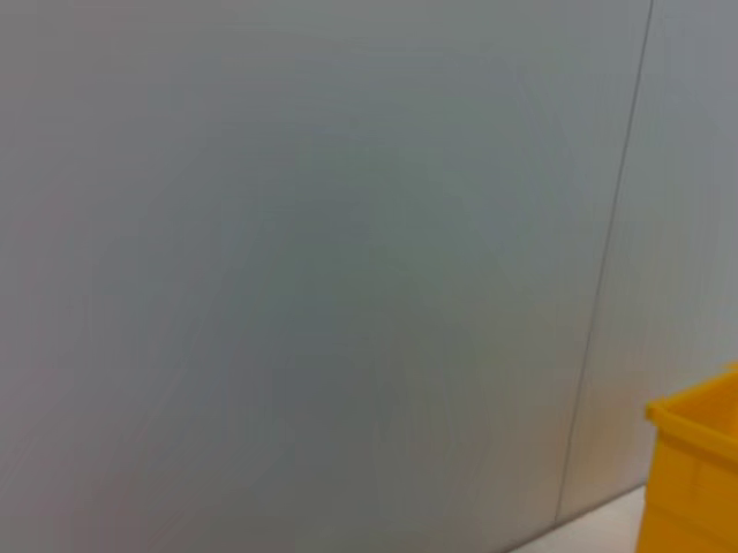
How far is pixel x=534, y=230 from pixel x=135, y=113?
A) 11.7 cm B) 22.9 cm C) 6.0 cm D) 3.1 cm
B
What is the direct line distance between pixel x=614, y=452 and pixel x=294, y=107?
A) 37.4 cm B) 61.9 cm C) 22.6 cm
A
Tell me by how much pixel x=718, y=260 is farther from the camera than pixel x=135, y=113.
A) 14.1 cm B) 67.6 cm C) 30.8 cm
C
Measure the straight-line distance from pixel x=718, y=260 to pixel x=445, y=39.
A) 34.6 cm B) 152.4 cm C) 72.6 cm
A
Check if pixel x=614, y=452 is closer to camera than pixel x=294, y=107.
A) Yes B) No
B
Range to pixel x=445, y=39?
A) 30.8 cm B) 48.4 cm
A
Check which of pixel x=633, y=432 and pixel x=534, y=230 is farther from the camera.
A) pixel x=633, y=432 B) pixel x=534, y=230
A
